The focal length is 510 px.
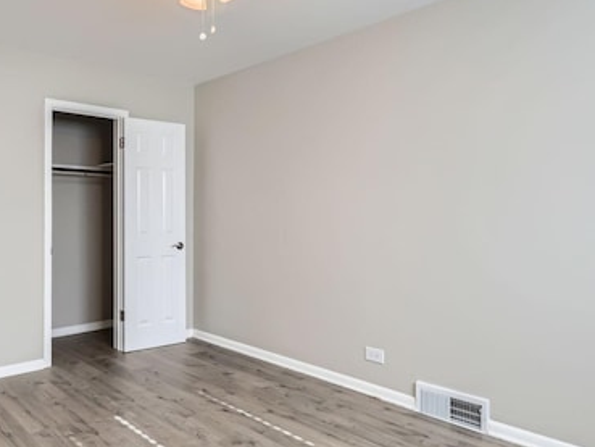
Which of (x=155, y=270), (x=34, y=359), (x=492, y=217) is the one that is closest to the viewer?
(x=492, y=217)

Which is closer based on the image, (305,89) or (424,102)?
(424,102)

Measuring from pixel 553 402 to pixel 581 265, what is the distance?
751 millimetres

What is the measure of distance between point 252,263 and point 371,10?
2.29 m

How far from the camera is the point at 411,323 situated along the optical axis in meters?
3.56

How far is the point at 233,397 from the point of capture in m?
3.54

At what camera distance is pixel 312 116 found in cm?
414

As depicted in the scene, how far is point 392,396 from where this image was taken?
143 inches

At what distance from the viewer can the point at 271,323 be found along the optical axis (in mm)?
4447

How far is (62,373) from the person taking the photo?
151 inches

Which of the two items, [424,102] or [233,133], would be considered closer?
[424,102]

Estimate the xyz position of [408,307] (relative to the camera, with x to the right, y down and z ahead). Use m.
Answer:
(0.72, 0.56, 3.58)

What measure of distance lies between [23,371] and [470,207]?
11.5 ft

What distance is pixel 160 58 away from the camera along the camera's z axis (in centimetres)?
425

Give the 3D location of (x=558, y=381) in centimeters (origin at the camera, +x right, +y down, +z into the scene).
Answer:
(136, 84, 299)

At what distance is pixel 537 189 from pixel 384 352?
144cm

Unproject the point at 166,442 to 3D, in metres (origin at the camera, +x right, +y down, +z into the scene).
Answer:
(-0.74, 1.24, 2.77)

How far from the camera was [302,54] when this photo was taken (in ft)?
13.8

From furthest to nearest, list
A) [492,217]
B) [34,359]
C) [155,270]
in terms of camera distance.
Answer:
[155,270] → [34,359] → [492,217]

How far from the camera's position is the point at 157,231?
4784mm

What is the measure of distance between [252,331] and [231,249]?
80 centimetres

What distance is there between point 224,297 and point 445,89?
270 cm

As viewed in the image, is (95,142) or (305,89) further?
(95,142)
